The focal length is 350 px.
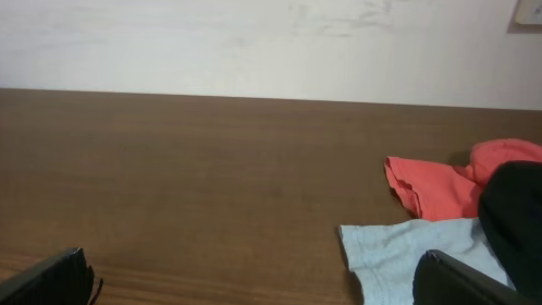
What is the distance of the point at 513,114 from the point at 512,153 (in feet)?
0.71

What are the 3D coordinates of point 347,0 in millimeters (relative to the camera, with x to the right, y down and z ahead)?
(118, -235, 541)

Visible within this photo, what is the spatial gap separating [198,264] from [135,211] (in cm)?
10.0

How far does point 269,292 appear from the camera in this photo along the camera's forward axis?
0.936ft

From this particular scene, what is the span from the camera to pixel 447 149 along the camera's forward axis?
0.49 metres

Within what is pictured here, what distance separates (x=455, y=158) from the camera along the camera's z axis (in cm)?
47.4

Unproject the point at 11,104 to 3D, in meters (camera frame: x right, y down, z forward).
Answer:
(-0.448, -0.083, 0.577)

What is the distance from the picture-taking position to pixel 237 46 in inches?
23.00

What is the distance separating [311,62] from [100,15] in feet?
1.19

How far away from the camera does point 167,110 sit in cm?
56.9

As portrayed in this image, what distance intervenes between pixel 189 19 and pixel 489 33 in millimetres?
476

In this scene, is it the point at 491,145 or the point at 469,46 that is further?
the point at 469,46

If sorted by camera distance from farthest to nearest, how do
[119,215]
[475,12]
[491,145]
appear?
[475,12]
[491,145]
[119,215]

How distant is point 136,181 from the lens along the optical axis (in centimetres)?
40.3

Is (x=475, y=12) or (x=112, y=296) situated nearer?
(x=112, y=296)

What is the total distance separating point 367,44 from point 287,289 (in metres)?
0.43

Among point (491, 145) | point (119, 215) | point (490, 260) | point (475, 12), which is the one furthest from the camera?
point (475, 12)

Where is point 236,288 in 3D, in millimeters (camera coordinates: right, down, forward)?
(-28, 109, 288)

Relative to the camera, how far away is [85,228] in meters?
0.34

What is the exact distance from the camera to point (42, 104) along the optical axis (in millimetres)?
581

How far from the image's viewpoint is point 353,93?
62.2cm

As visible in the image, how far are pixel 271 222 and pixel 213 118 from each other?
0.25m

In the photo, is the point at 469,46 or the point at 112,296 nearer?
the point at 112,296
